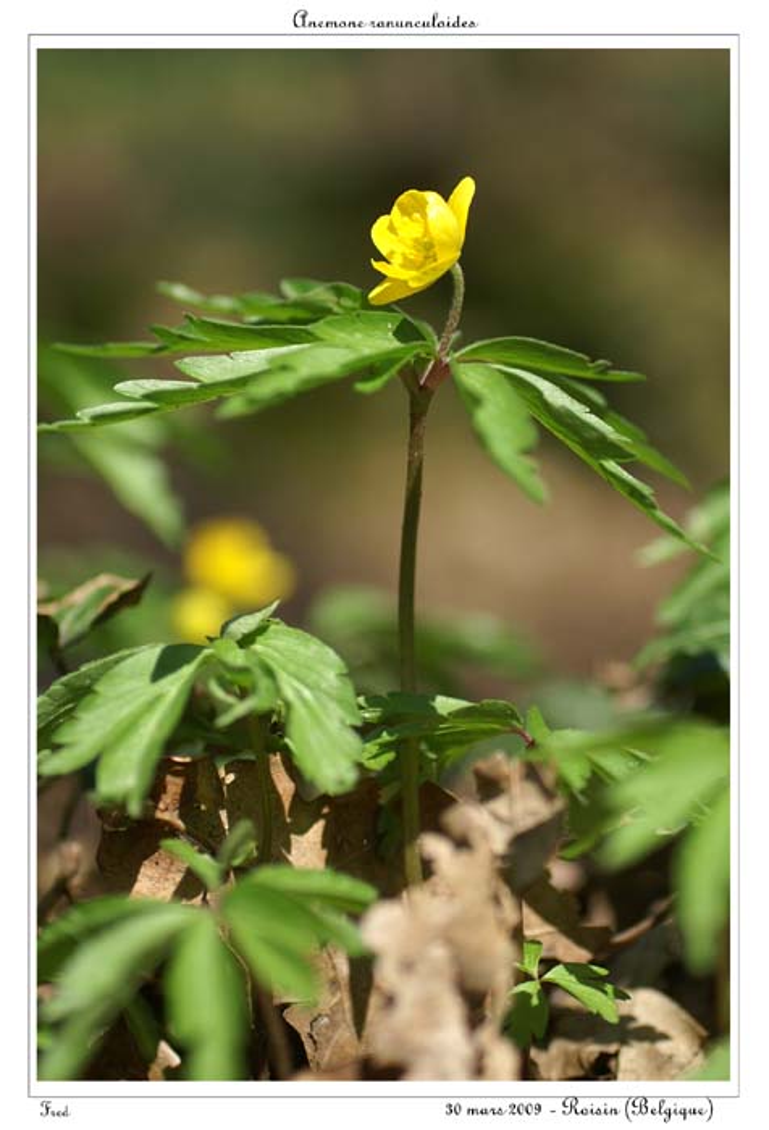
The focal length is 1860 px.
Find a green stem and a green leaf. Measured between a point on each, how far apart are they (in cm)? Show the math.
Green stem: at (407, 583), depth ≈ 28.9 cm
Green leaf: at (592, 439), depth ≈ 27.2 cm
Gap in the image plane ≈ 3.4 cm
Depth gap = 28.9 - 27.2 = 1.7 cm
Total distance = sqrt(gap in the image plane^2 + depth gap^2) = sqrt(3.4^2 + 1.7^2) = 3.8 cm
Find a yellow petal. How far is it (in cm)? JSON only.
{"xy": [462, 204], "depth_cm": 27.8}
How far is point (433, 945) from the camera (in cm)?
24.5
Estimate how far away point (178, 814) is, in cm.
29.4
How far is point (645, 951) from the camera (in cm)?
33.7
